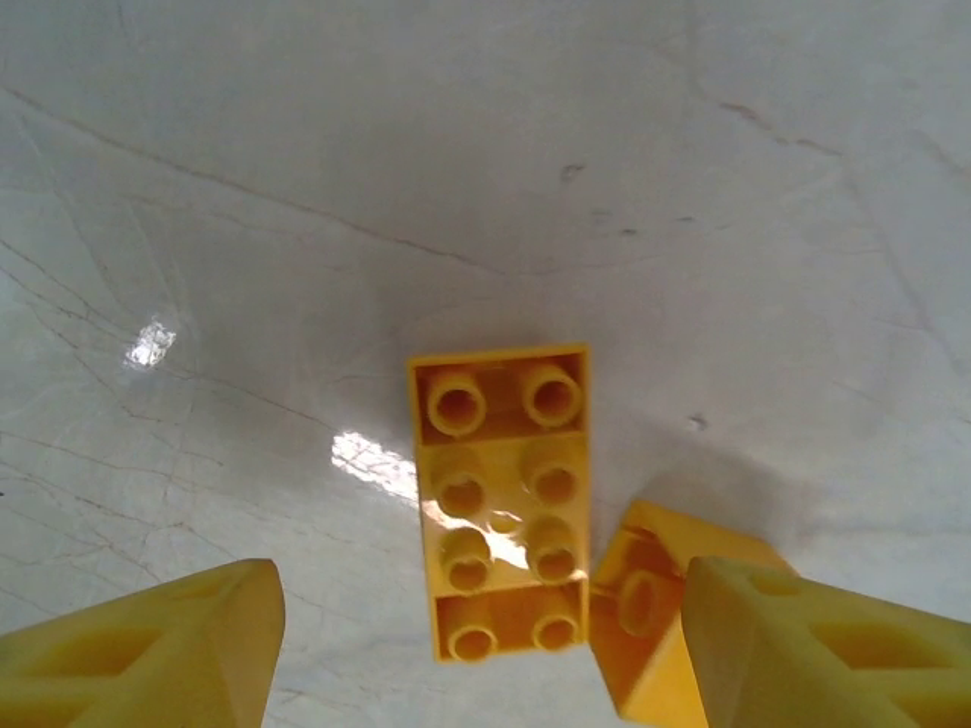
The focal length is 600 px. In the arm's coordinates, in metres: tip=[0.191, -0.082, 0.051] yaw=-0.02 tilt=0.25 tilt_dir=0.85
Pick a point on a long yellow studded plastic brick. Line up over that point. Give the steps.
Long yellow studded plastic brick: at (498, 501)
Where the gripper would land: (467, 539)
Gap right in the picture ≈ 0.006 m
Gap up in the picture ≈ 0.006 m
Picture right, in the arm's axes = (cos(yaw), sin(yaw)) = (cos(-0.02), sin(-0.02)) = (1.000, -0.020)
Picture up, in the arm's axes = (-sin(yaw), cos(yaw)) = (0.020, 1.000)
Move = gap right · picture right + gap up · picture up = 0.006 · (1.000, -0.020) + 0.006 · (0.020, 1.000) = (0.006, 0.006) m
Target = tip + move = (0.191, -0.082) + (0.006, 0.006) = (0.197, -0.076) m
Distance to move = √(0.006² + 0.006²) = 0.008 m
Lined up already (within 0.02 m)? 0.008 < 0.02, so yes
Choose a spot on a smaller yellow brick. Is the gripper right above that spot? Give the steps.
Smaller yellow brick: at (645, 605)
Where the gripper would land: (467, 539)
Gap right in the picture ≈ 0.035 m
Gap up in the picture ≈ -0.019 m
Picture right, in the arm's axes = (cos(yaw), sin(yaw)) = (cos(-0.02), sin(-0.02)) = (1.000, -0.020)
Picture up, in the arm's axes = (-sin(yaw), cos(yaw)) = (0.020, 1.000)
Move = gap right · picture right + gap up · picture up = 0.035 · (1.000, -0.020) + (-0.019) · (0.020, 1.000) = (0.035, -0.020) m
Target = tip + move = (0.191, -0.082) + (0.035, -0.020) = (0.226, -0.102) m
Distance to move = √(0.035² + (-0.020)²) = 0.040 m
Lined up (within 0.02 m)? 0.040 ≥ 0.02, so no
